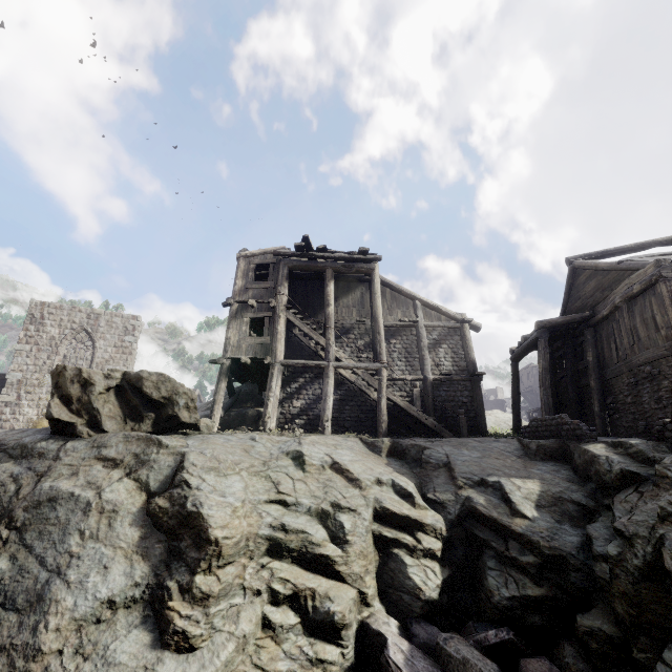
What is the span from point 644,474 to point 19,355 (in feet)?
94.5

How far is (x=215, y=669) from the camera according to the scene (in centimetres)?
589

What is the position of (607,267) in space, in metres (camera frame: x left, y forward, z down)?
(-11.01, 13.62, -2.79)

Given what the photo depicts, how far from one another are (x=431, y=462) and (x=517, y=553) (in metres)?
3.61

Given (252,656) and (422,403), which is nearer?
(252,656)

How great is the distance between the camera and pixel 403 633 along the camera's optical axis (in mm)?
7387

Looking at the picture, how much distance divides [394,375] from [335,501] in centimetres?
894

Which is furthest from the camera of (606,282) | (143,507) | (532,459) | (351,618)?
(606,282)

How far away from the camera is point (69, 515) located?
24.9 feet

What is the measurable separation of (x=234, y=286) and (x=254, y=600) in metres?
12.4

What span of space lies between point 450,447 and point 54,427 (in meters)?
12.1

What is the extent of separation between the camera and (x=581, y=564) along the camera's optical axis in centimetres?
739

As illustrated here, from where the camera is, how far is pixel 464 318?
1750 cm

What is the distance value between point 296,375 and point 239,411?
3184mm

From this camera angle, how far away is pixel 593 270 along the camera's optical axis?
14734mm

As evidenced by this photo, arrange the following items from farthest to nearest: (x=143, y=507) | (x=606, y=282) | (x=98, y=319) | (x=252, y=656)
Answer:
(x=98, y=319)
(x=606, y=282)
(x=143, y=507)
(x=252, y=656)

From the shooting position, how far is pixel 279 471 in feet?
30.1

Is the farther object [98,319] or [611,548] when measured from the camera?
[98,319]

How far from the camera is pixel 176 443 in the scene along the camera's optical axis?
883 cm

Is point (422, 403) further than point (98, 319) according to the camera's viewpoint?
No

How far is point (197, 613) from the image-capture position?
630 cm

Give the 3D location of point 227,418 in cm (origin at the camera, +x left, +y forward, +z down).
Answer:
(483, 1495, 367)

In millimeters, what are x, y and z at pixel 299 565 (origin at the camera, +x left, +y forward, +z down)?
(826, 7664, 5233)
